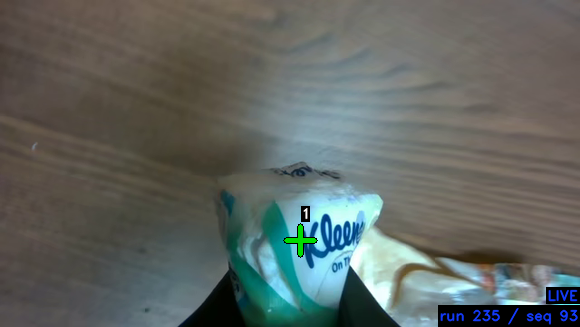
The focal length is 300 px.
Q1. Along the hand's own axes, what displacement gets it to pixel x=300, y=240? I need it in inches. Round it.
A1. 0 right, 1 up, 1 back

